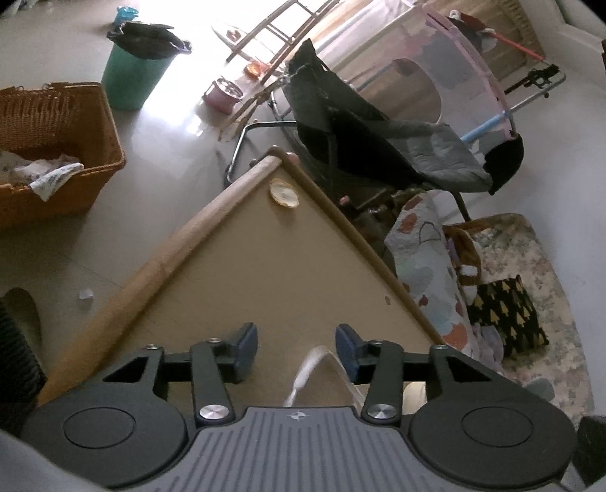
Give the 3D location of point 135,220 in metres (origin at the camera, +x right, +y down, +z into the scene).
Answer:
(-0.419, -0.109, 0.640)

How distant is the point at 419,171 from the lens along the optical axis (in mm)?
887

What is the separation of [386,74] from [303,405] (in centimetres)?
148.5

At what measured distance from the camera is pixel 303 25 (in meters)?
1.366

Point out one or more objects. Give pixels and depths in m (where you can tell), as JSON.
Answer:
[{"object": "pale round disc", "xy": [283, 193], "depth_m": 0.265}, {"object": "dark folding chair", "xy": [379, 144], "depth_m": 0.748}, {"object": "wicker basket", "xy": [49, 151]}, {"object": "green bin", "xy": [133, 75], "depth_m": 0.594}]

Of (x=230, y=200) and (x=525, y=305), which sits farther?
(x=525, y=305)

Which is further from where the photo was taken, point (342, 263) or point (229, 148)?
point (229, 148)

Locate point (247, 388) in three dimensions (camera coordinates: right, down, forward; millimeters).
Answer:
(-30, 73, 152)

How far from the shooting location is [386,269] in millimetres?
350

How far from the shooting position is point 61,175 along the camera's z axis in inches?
13.00

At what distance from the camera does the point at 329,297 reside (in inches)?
9.89

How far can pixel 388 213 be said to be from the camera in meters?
1.297

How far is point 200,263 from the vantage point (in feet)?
0.558

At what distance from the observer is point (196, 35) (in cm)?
133.6

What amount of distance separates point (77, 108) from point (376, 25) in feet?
4.586

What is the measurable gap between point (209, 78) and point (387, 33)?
0.932 m

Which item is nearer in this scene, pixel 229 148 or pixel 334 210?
pixel 334 210

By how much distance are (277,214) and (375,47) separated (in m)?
1.369
